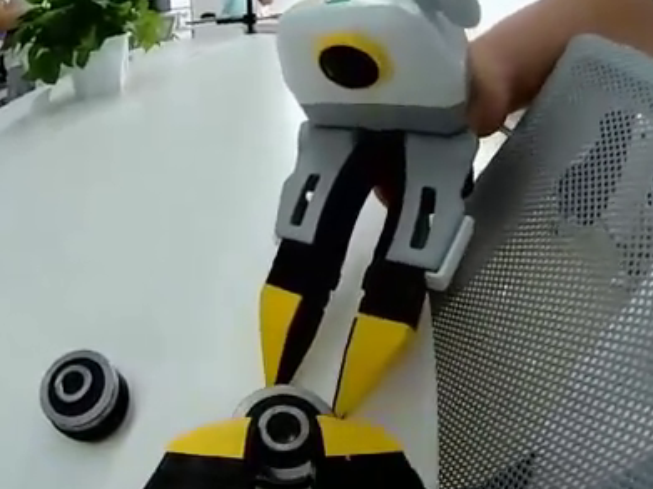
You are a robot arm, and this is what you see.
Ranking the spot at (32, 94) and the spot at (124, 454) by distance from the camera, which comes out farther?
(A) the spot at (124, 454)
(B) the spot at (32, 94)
(B)
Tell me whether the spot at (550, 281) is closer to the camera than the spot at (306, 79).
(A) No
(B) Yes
(A)
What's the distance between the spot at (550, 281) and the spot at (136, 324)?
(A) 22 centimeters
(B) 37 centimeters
(A)
